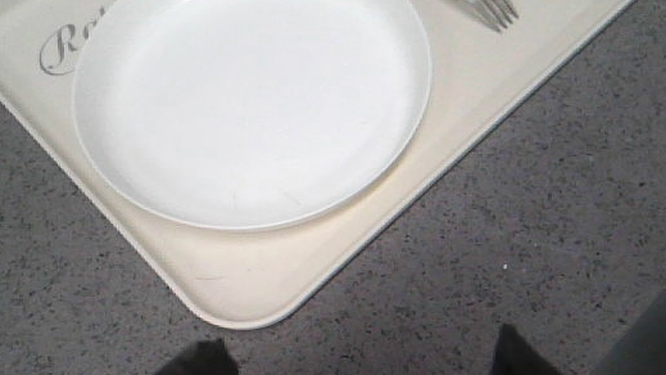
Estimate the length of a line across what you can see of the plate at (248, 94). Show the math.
Actual size ≈ 18.2 cm
Opposite edges: (73, 96), (427, 96)
Apparent size = 427 - 73 = 354 px
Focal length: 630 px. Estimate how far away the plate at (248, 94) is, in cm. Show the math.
Distance = focal length · actual size / apparent size = 630 · 18.2 / 354 = 32.4 cm
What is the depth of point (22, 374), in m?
0.28
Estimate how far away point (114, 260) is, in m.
0.31
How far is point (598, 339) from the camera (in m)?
0.28
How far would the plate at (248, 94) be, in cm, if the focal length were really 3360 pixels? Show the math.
Distance = focal length · actual size / apparent size = 3360 · 18.2 / 354 = 172.7 cm
